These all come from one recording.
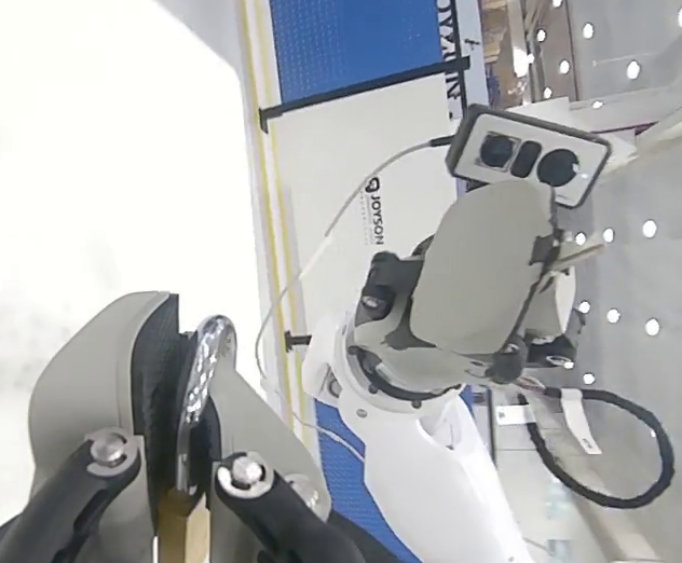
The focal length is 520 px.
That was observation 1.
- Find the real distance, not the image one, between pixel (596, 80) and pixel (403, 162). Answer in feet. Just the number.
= 14.6
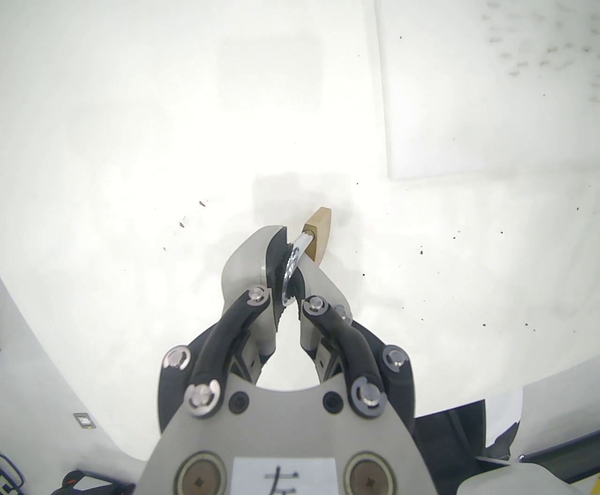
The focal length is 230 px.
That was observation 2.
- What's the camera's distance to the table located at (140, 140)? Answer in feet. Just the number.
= 0.5
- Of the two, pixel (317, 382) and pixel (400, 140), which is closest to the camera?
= pixel (400, 140)
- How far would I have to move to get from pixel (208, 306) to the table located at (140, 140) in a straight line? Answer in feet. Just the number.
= 0.4
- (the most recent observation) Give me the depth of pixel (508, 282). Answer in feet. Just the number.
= 0.6
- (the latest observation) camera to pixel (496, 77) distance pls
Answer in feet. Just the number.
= 0.4
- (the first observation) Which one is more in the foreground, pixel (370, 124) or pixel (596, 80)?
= pixel (370, 124)
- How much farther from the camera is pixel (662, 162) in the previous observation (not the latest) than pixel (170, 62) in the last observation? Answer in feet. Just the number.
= 20.1
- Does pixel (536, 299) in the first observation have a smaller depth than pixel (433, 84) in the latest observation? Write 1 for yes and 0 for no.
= 0
